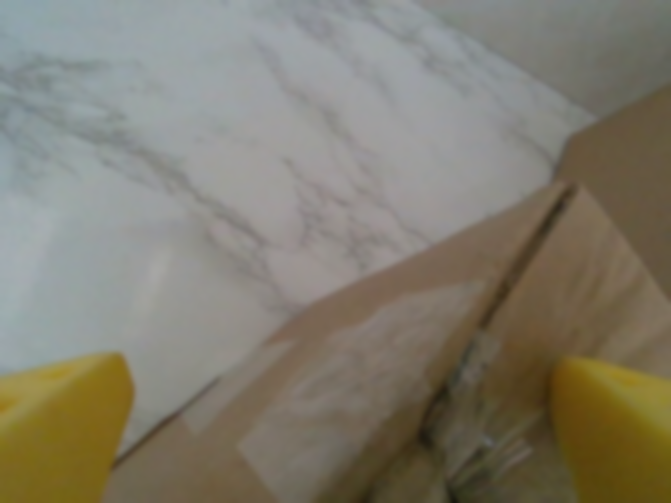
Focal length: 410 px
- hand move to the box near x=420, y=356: Right by 0.015 meters, up by 0.017 meters, back by 0.011 meters
